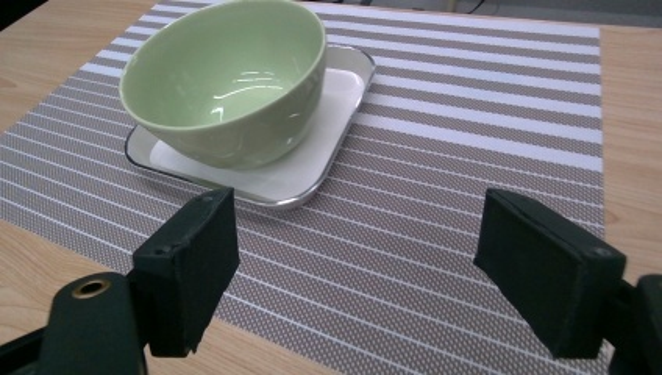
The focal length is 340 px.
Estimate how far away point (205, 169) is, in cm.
23.5
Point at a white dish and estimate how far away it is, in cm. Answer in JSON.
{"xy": [278, 185], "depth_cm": 21.8}
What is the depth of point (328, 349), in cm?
16.2
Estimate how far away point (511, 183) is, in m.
0.199
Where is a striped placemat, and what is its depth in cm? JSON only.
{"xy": [359, 288], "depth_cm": 17.7}
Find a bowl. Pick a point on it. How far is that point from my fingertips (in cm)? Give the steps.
Where the fingertips would meet: pixel (357, 207), depth: about 11.2 cm
Bowl: pixel (222, 80), depth: about 26.1 cm
Ahead = object depth - fingertip depth = 26.1 - 11.2 = 14.9 cm
Right of the fingertips: about -9.2 cm
Down from the fingertips: about -8.9 cm
Distance = sqrt(ahead^2 + right^2 + down^2) = sqrt(14.9^2 + (-9.2)^2 + (-8.9)^2) = 19.6 cm
